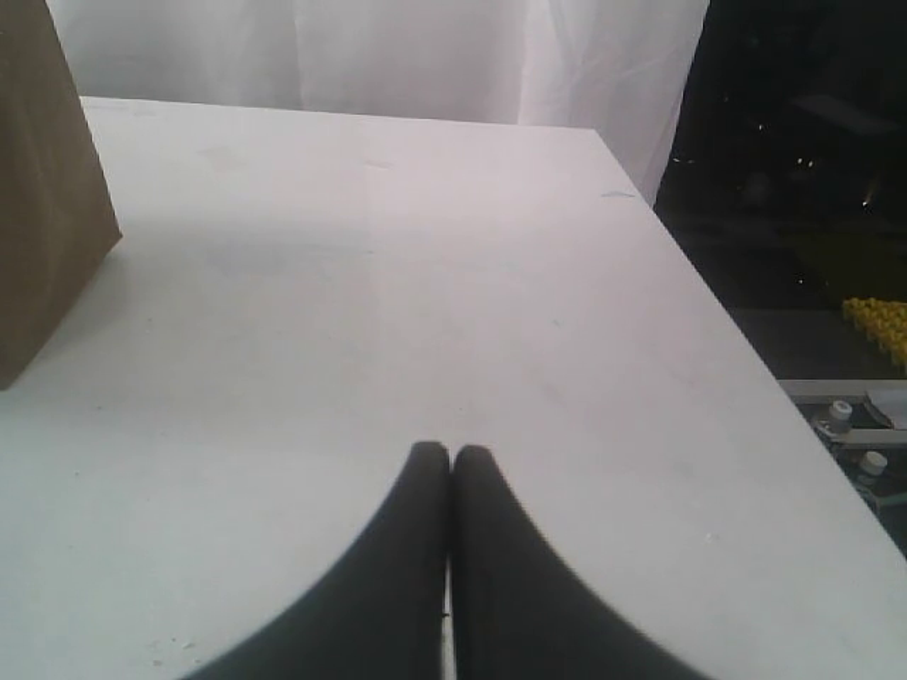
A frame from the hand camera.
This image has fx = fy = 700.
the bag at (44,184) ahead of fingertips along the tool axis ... 27.8 cm
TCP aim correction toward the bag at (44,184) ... left: 21.4 cm, then up: 0.2 cm
